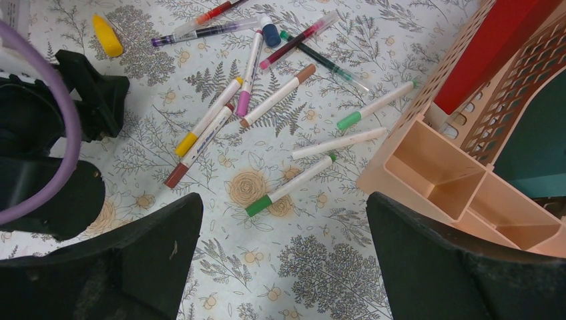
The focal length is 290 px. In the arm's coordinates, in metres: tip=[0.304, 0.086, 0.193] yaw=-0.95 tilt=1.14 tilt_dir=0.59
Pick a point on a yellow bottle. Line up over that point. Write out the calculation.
Yellow bottle: pixel (113, 48)
Spot straight below the gripper: (276, 222)
Offset right in the image ≈ -0.206 m
Offset up in the image ≈ 0.212 m
Image right, in the arm's axes = (cos(yaw), sin(yaw)) = (cos(-0.95), sin(-0.95)) = (0.582, -0.813)
Image up, in the arm's axes = (-sin(yaw), cos(yaw)) = (0.813, 0.582)
Move = offset right × image right + offset up × image up = -0.206 × (0.582, -0.813) + 0.212 × (0.813, 0.582) = (0.052, 0.291) m
New position = tip + move = (0.304, 0.086) + (0.052, 0.291) = (0.356, 0.377) m
Length of the move = √(0.052² + 0.291²) = 0.296 m
Already lined up (within 0.02 m)? 0.296 ≥ 0.02, so no
